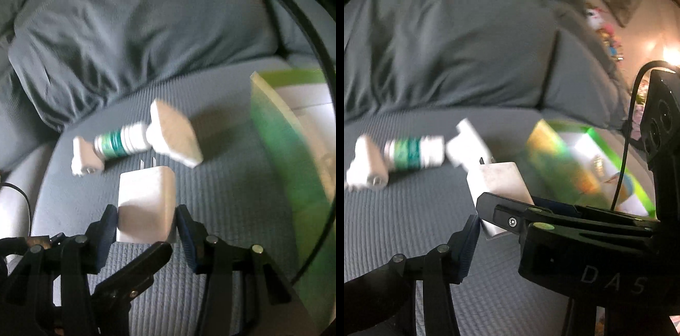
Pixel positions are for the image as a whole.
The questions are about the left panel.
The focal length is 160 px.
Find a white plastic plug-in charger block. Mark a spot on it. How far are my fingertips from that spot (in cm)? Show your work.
Where the fingertips would meet: at (149, 213), depth ≈ 12.9 cm
White plastic plug-in charger block: at (147, 204), depth ≈ 9.7 cm
Forward = object depth − fingertip depth = 9.7 − 12.9 = -3.2 cm
Right of the fingertips ≈ -0.1 cm
Down from the fingertips ≈ -1.5 cm
Distance = √(forward² + right² + down²) = √((-3.2)² + (-0.1)² + (-1.5)²) = 3.5 cm
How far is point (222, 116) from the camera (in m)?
0.184
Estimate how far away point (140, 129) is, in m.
0.189
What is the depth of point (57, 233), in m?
0.220
